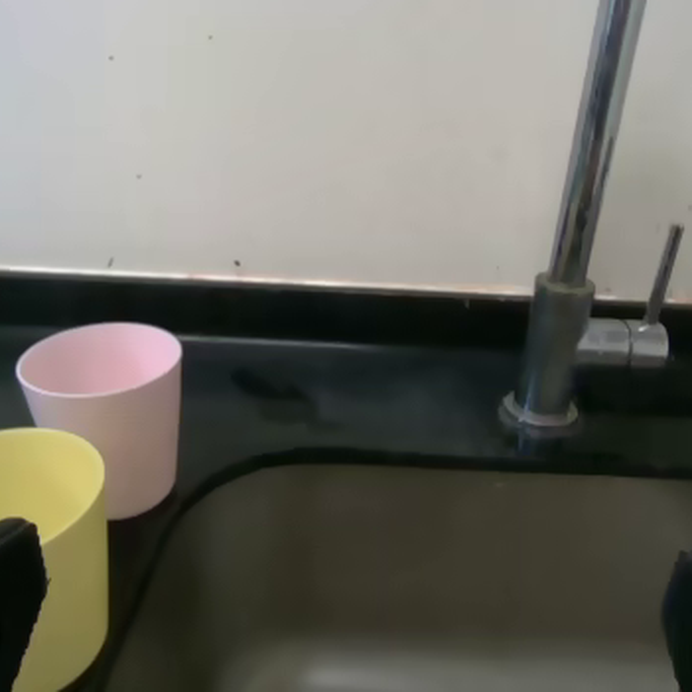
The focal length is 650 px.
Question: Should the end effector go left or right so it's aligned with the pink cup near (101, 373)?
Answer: Going by the photo, left.

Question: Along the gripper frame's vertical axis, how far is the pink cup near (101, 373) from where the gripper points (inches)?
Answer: It's 4.1 in down.

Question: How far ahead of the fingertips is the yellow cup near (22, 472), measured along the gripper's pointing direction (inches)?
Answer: It's 5.5 in.

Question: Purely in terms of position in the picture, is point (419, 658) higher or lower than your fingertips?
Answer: Point (419, 658) is lower in the picture.

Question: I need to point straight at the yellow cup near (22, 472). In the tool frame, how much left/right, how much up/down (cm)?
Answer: Move 14.1 cm left and 9.8 cm down.

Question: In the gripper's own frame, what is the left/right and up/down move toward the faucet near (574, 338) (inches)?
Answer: It's 5.2 in right and 4.4 in down.

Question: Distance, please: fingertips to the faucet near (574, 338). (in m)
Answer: roughly 0.337 m

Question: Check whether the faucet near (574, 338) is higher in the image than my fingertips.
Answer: Yes.

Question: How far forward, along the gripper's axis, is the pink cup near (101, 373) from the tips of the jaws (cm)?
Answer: About 22.8 cm.

